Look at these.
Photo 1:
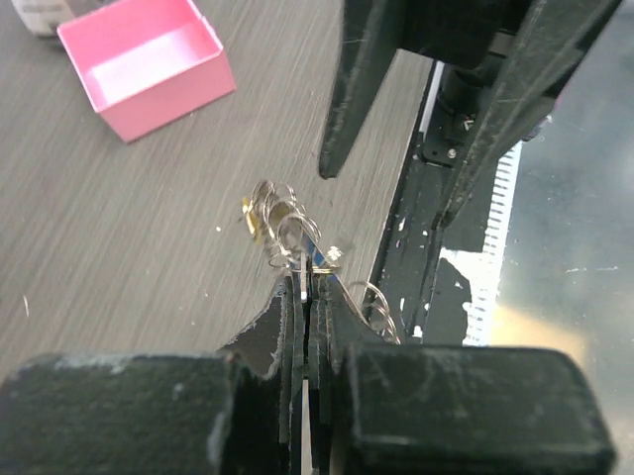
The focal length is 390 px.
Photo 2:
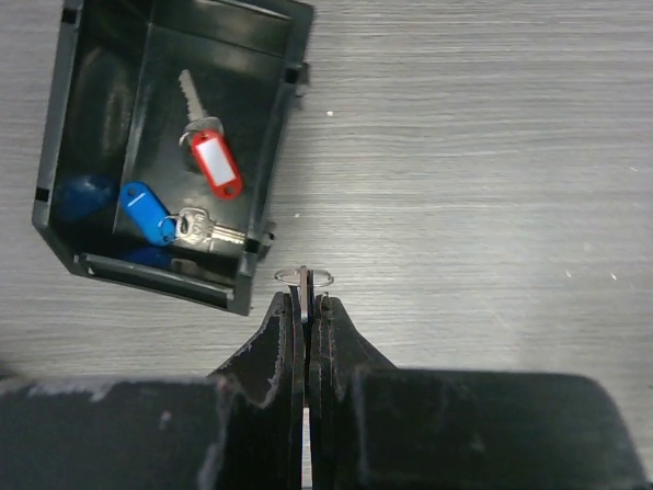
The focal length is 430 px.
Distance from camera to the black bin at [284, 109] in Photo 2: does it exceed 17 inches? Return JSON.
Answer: {"answer": false}
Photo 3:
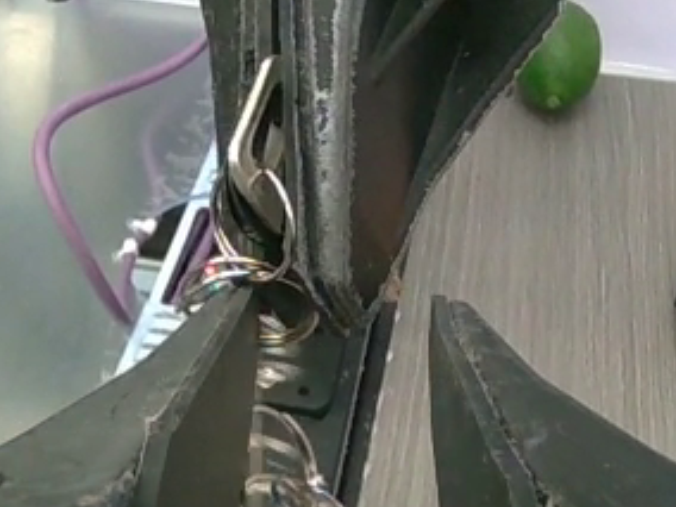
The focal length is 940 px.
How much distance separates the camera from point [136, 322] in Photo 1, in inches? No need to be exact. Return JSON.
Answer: {"answer_in": 17}
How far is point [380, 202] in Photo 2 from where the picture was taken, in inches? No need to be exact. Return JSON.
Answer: {"answer_in": 12}
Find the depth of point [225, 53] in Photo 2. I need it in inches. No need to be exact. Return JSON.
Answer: {"answer_in": 11}
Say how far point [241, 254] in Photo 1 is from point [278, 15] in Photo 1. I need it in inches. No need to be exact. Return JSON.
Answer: {"answer_in": 15}
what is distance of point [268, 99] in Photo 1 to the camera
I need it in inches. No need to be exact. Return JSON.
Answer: {"answer_in": 21}
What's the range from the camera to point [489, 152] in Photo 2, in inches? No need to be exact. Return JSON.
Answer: {"answer_in": 12}
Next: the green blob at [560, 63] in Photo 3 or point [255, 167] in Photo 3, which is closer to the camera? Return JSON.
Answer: {"answer": "point [255, 167] in Photo 3"}
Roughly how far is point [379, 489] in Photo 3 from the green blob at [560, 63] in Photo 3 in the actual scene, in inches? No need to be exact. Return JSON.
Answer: {"answer_in": 13}
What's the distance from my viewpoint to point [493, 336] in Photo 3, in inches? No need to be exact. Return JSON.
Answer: {"answer_in": 5}
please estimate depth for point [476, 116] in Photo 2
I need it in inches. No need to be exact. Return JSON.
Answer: {"answer_in": 12}
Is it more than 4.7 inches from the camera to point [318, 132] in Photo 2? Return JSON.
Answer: {"answer": true}
